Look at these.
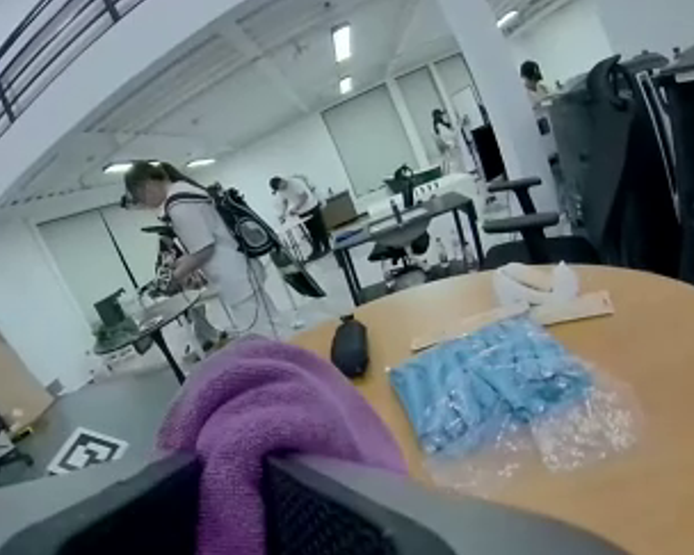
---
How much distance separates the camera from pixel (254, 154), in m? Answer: The depth is 5.61m.
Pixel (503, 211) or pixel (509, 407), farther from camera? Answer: pixel (503, 211)
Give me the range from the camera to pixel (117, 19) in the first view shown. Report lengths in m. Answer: It's 1.87m away.
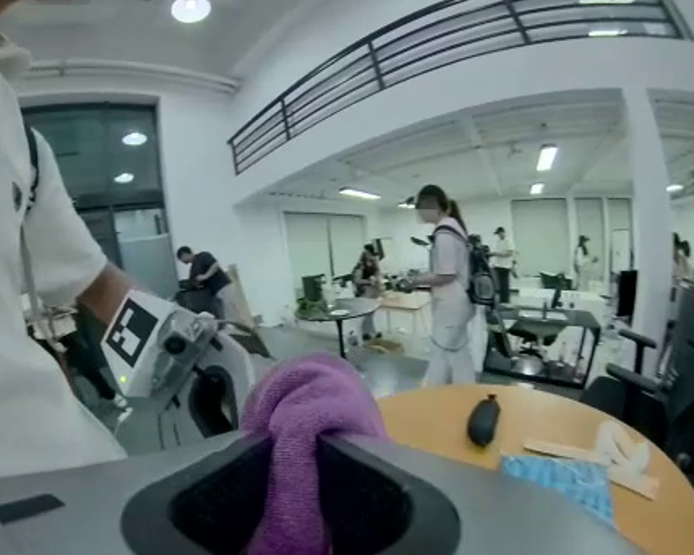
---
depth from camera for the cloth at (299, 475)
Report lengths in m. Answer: Approximately 0.08m.
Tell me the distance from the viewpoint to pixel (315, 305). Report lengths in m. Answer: It's 2.30m away.
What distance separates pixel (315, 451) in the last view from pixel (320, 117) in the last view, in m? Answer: They're about 3.61m apart.
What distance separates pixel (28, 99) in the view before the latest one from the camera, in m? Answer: About 2.03m.
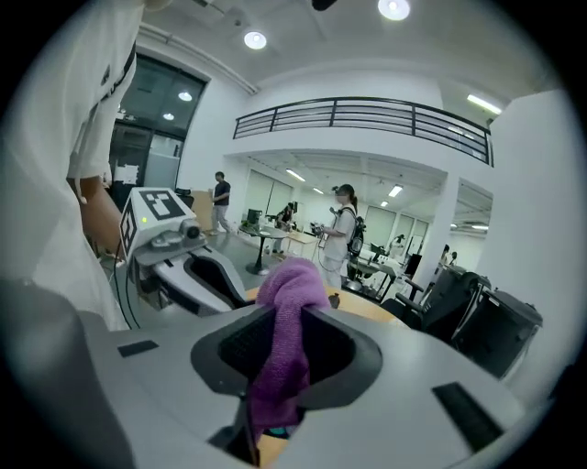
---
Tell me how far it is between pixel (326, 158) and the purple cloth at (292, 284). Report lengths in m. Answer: Around 3.61m.
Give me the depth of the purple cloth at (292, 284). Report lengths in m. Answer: 0.10m, roughly.
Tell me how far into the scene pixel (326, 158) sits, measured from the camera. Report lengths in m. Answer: It's 3.03m away.
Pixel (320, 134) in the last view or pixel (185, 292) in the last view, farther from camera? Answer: Pixel (320, 134) in the last view is farther.
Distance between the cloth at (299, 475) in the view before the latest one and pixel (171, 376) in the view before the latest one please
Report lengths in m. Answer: Just about 0.16m.
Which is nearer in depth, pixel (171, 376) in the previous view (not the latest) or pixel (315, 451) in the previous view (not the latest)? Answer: Pixel (315, 451) in the previous view (not the latest), it seems.
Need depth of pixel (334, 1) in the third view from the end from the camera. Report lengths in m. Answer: Somewhere near 2.79m.
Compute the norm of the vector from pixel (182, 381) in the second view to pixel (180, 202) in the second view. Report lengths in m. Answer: Just about 4.15m.
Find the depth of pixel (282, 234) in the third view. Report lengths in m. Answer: Depth: 2.23m.
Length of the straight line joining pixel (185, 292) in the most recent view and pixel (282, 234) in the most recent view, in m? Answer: Looks like 2.12m.
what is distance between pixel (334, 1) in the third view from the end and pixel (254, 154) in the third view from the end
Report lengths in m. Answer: Estimated: 3.25m.
